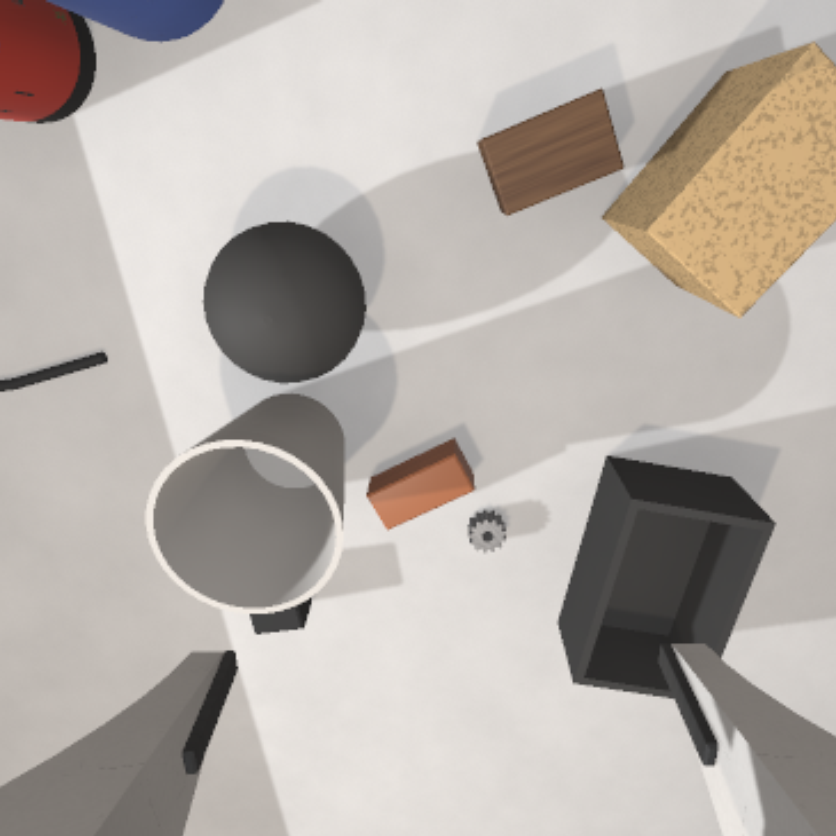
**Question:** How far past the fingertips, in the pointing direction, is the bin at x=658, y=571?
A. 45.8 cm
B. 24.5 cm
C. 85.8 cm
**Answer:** B

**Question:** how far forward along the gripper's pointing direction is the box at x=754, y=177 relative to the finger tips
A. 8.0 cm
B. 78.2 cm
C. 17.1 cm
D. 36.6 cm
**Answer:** C

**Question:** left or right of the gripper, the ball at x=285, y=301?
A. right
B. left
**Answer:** B

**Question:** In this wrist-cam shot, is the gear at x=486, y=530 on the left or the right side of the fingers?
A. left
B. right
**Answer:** B

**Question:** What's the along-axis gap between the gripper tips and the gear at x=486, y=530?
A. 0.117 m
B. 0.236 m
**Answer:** B

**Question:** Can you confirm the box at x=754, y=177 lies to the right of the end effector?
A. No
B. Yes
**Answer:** B

